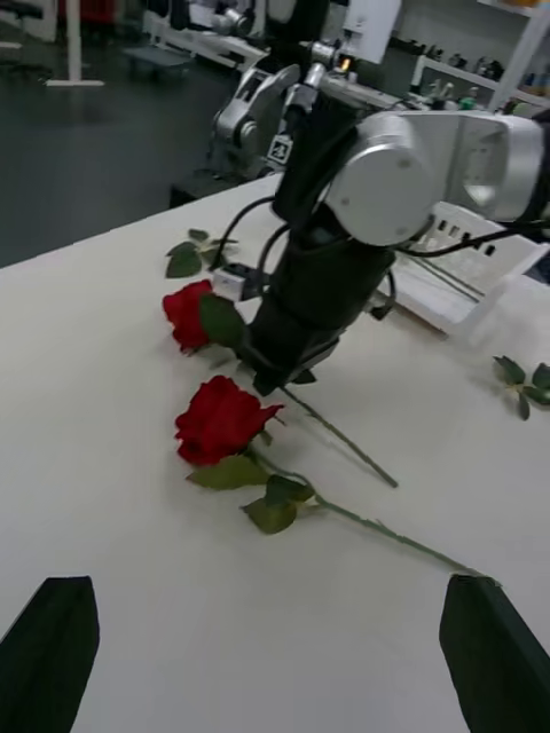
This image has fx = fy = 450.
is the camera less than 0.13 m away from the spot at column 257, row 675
Nope
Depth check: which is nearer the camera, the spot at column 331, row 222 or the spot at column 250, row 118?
The spot at column 331, row 222
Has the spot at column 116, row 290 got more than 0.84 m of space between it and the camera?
Nope
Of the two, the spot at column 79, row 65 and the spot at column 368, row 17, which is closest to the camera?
The spot at column 368, row 17
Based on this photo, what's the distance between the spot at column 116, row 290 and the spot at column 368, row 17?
2.764 m
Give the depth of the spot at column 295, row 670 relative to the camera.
0.300 m
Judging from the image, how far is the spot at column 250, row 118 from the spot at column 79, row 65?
2.805 m
